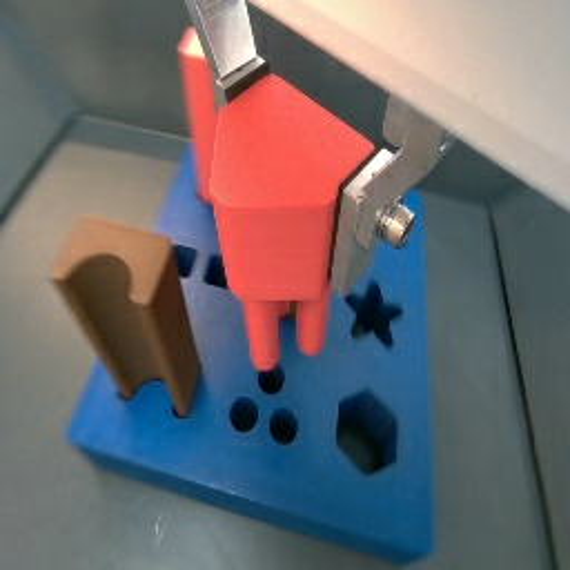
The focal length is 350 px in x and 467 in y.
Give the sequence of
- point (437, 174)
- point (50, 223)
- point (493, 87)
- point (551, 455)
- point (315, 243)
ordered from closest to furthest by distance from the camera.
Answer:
point (493, 87) → point (315, 243) → point (551, 455) → point (50, 223) → point (437, 174)

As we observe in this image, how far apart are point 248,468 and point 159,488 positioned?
0.083m

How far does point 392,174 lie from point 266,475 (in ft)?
0.530

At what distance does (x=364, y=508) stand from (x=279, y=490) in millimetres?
51

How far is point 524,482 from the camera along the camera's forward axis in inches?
10.48

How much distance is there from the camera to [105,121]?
1.429 ft

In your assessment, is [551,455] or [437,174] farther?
[437,174]

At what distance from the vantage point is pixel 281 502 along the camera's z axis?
20.7cm

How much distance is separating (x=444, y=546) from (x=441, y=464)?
0.143 ft

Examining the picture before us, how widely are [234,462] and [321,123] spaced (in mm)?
161

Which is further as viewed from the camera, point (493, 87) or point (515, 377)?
point (515, 377)

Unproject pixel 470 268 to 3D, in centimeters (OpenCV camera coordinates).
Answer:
(19.9, -1.3, 35.6)

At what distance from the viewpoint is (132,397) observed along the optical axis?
230 millimetres

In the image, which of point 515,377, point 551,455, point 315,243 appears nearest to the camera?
point 315,243

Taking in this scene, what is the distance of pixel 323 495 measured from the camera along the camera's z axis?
0.209 m

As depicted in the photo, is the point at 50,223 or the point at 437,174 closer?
the point at 50,223

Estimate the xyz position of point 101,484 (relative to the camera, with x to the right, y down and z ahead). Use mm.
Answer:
(-130, 110, 252)

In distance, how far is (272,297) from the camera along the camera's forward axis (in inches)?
5.29

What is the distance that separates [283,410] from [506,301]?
0.825 ft

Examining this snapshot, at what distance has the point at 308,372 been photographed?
0.243 m

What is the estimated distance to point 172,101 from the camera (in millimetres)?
398

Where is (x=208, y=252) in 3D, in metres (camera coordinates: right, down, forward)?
(-0.058, -0.020, 0.286)

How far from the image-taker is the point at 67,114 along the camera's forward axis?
42.9 cm
